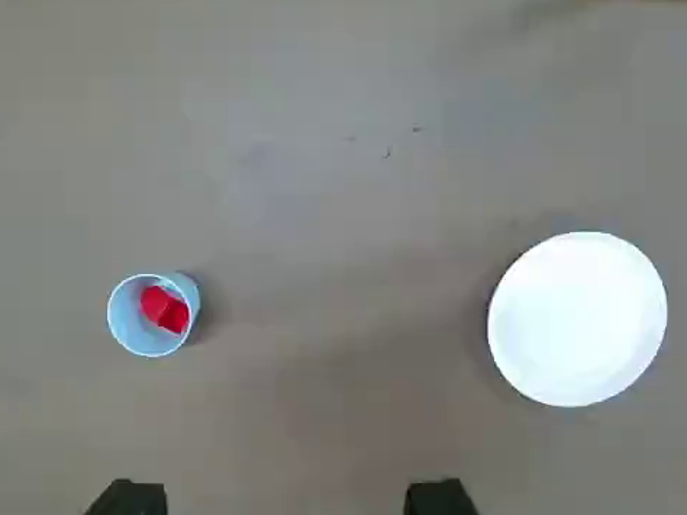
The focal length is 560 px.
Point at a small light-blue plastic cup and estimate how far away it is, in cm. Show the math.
Position in the image: (144, 338)
Edges: (153, 274), (153, 357)
Size in pixels = 357 - 274 = 83 px
True size: about 7.8 cm
Depth = focal length * true size / size in pixels = 560 * 7.8 / 83 = 52.6 cm
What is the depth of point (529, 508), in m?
0.637
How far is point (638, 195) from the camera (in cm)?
56.1
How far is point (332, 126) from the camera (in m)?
0.547
